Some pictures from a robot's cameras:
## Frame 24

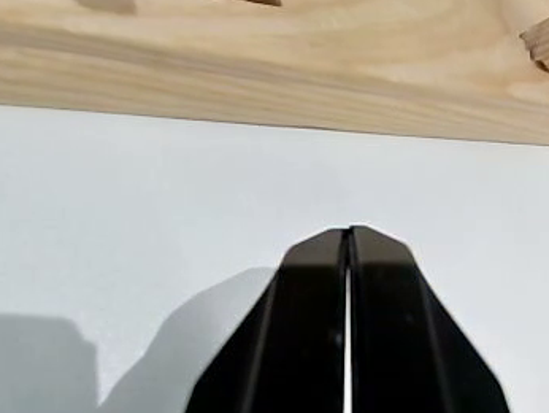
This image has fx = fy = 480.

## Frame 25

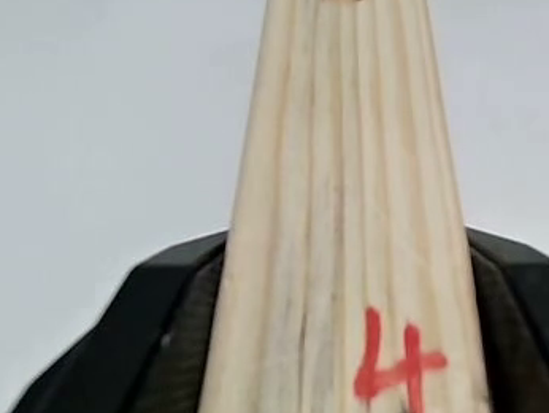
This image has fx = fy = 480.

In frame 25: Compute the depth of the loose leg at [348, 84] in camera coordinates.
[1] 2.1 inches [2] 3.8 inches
2
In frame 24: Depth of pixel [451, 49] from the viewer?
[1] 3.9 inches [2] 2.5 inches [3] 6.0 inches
3
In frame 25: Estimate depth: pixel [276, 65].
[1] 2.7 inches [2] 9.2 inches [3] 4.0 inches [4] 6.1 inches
3
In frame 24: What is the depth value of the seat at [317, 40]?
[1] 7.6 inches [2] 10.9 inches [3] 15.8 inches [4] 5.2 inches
4
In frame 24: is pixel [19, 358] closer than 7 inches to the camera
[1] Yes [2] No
1
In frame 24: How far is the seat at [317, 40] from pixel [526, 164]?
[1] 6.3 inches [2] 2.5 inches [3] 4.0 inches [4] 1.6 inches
3
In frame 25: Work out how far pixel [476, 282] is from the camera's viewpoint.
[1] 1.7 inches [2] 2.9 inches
2
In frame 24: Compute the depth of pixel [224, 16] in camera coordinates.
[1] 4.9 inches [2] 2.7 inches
1
